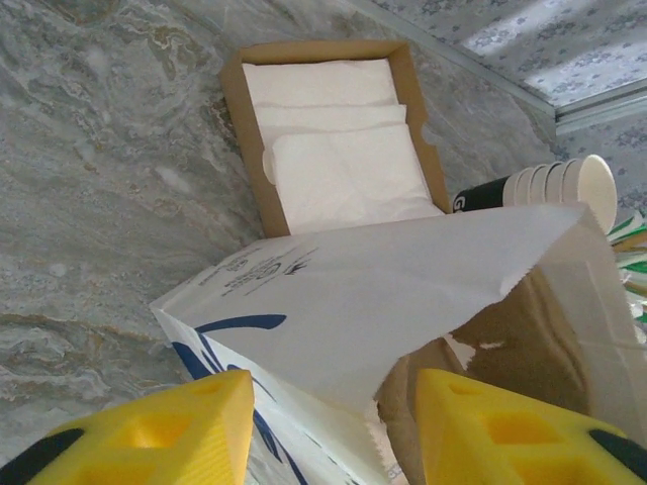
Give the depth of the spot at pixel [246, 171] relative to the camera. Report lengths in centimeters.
38.8 centimeters
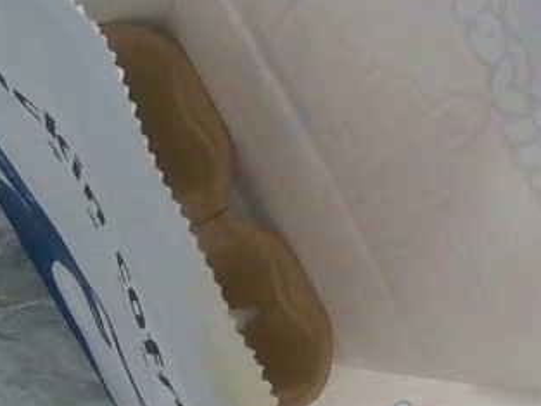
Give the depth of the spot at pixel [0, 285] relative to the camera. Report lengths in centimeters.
34.1 centimeters
